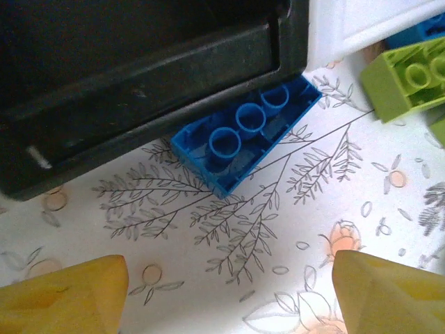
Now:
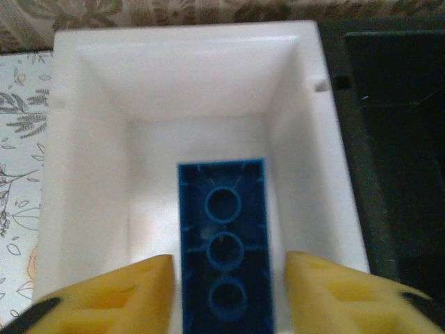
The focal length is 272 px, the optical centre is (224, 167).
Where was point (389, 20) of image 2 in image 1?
out of view
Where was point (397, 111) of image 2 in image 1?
out of view
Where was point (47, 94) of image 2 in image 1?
out of view
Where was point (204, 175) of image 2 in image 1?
moved
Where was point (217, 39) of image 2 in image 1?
out of view
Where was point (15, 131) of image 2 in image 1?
out of view
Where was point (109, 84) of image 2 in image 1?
out of view
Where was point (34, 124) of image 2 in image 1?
out of view
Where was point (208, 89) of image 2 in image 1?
out of view
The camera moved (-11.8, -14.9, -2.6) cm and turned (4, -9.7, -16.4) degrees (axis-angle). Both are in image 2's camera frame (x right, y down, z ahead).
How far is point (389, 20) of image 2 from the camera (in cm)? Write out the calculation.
Same point in image 1: out of view, so can't triangulate
Depth ≈ 13.1 cm
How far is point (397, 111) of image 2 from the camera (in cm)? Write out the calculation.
Same point in image 1: out of view, so can't triangulate
Depth ≈ 20.2 cm
